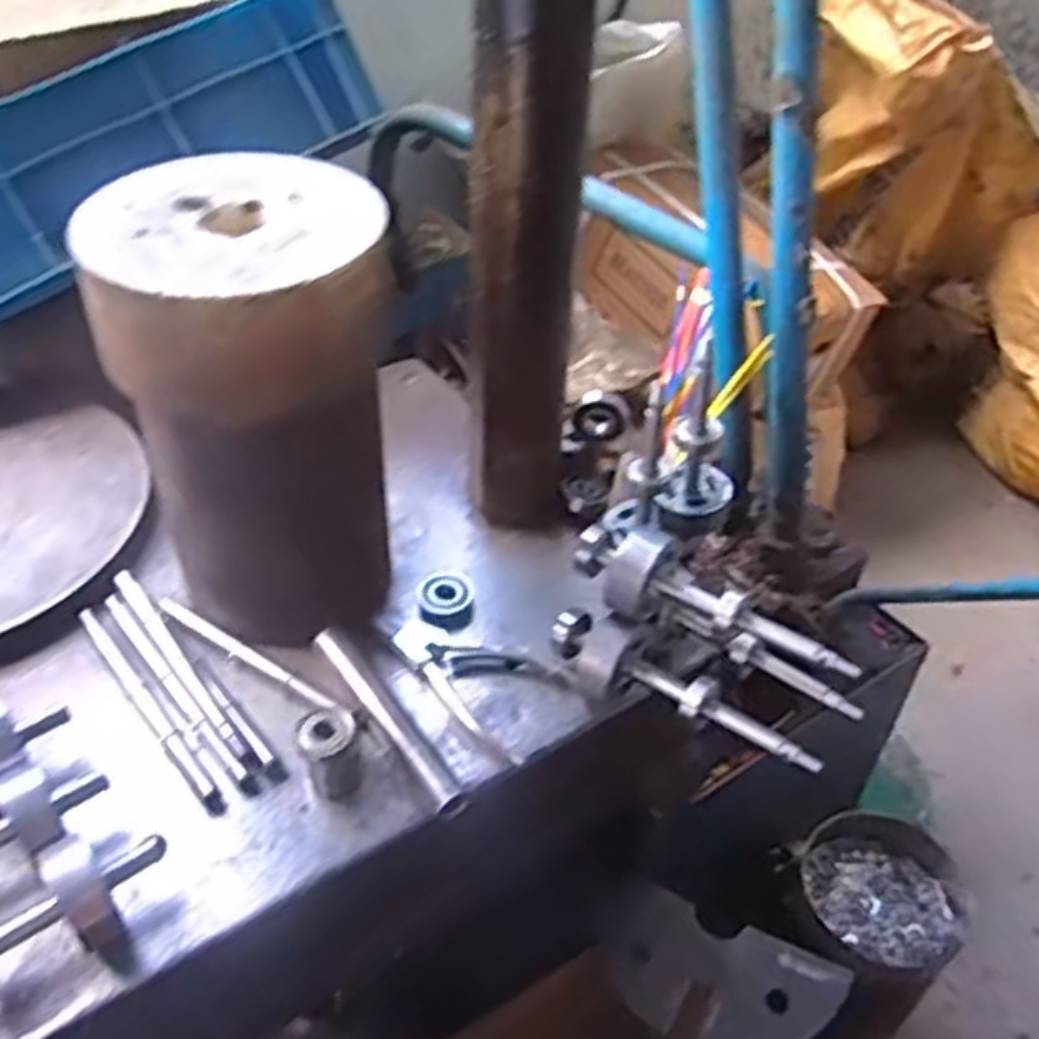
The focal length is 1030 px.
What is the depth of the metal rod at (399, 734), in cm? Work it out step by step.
Edges: (324, 631), (459, 810)
Actual span ≈ 12.6 cm
Span in the image = sqrt((459 - 324)^2 + (810 - 631)^2) = 224 px
Distance = focal length * actual span / span in the image = 1030 * 12.6 / 224 = 57.9 cm
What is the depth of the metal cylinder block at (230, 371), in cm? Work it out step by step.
Edges: (245, 153), (245, 640)
Actual span ≈ 27.2 cm
Span in the image = 640 - 153 = 487 px
Distance = focal length * actual span / span in the image = 1030 * 27.2 / 487 = 57.5 cm
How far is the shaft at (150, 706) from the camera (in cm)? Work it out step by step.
Edges: (86, 611), (225, 808)
Actual span ≈ 13.6 cm
Span in the image = sqrt((225 - 86)^2 + (808 - 611)^2) = 241 px
Distance = focal length * actual span / span in the image = 1030 * 13.6 / 241 = 58.1 cm
